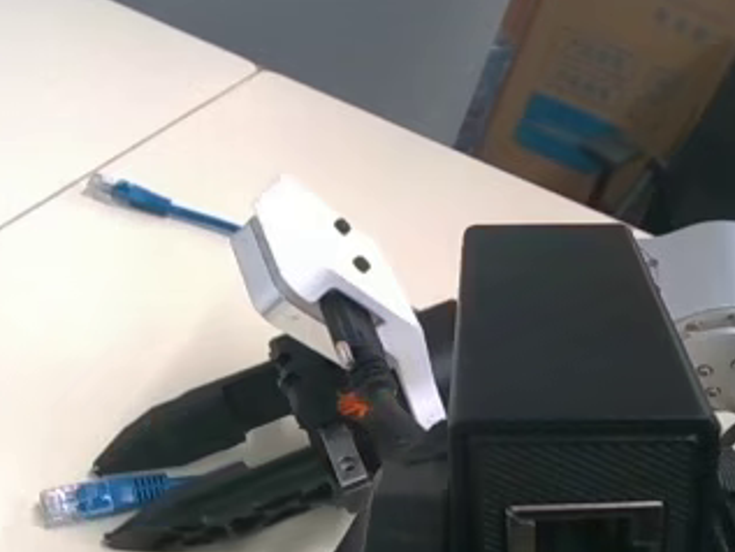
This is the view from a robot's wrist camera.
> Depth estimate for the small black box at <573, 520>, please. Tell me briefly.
7 centimetres or so.
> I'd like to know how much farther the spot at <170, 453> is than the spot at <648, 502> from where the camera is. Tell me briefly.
The spot at <170, 453> sits 27 centimetres further back.
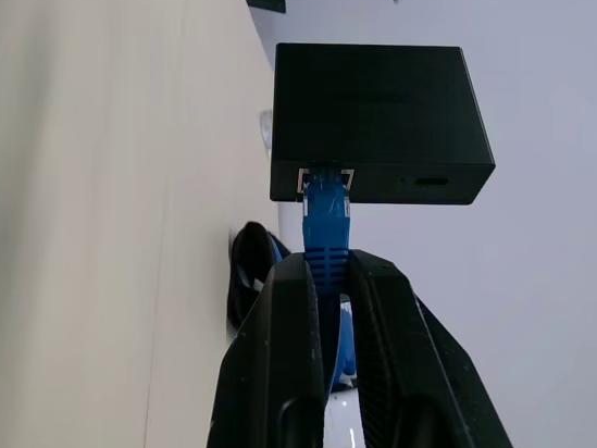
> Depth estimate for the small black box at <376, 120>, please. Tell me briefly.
11 centimetres or so.
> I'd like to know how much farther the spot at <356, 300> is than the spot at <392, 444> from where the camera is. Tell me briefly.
The spot at <356, 300> sits 2 centimetres further back.
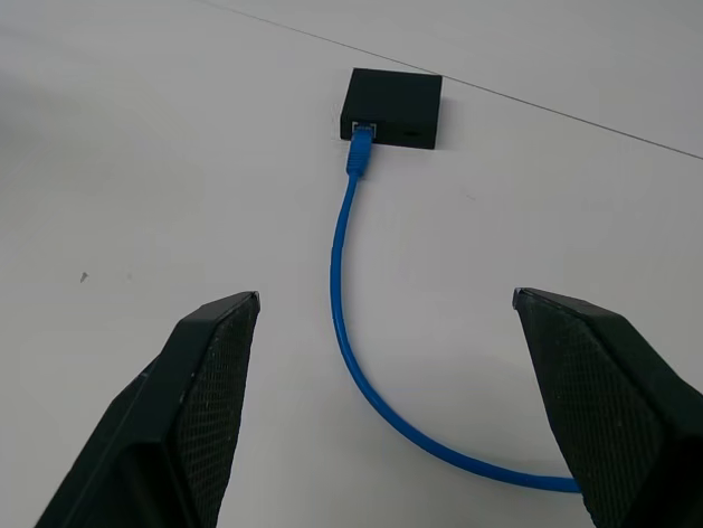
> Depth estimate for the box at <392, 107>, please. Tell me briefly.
27 centimetres or so.
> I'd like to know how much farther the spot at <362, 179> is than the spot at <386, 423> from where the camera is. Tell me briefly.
The spot at <362, 179> sits 8 centimetres further back.
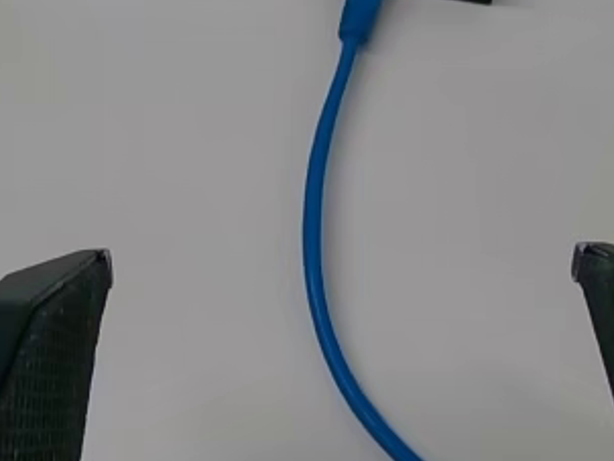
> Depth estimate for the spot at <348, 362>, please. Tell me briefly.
21 centimetres or so.
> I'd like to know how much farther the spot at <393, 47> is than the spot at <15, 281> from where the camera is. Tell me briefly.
The spot at <393, 47> sits 18 centimetres further back.
